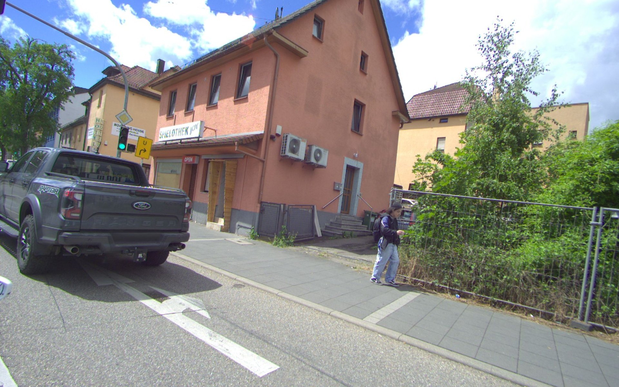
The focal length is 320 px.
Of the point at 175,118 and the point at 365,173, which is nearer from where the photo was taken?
the point at 365,173

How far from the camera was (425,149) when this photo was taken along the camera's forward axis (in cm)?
3318

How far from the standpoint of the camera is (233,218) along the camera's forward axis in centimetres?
1135

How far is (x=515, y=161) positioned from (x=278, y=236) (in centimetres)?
670

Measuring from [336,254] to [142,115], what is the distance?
82.3 feet

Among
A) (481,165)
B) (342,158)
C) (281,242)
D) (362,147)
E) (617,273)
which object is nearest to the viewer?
(617,273)

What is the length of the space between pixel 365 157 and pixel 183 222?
37.0 feet

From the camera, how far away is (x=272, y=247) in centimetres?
935

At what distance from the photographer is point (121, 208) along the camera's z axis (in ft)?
13.0

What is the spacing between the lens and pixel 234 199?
11392 millimetres

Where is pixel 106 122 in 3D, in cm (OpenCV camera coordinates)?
(-1634, -612, 2539)

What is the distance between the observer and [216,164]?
1215 centimetres

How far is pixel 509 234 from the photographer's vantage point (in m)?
7.42

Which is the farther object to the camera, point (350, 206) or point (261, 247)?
point (350, 206)

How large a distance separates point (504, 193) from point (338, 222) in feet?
21.3

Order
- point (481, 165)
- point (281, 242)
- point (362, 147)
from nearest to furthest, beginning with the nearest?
point (481, 165)
point (281, 242)
point (362, 147)

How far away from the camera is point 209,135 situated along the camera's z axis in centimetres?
1325

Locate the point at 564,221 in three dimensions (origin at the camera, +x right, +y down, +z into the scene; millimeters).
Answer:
(5186, 372, 6492)

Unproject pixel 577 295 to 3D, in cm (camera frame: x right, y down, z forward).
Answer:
(462, 156, 552)

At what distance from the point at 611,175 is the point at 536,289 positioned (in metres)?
2.31

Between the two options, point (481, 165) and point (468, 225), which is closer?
point (468, 225)

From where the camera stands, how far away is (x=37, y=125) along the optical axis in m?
29.4

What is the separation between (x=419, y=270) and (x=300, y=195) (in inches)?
238
